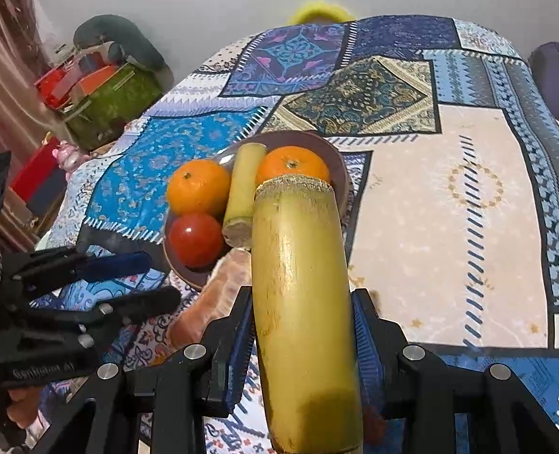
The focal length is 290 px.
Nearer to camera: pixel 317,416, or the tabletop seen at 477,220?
Pixel 317,416.
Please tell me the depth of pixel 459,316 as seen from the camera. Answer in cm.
16.8 cm.
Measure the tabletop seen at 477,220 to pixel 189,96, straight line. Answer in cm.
51.3 cm.
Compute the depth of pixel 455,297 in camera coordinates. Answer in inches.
6.9 in.
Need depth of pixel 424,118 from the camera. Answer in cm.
29.5 cm.
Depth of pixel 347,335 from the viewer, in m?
0.094 m.
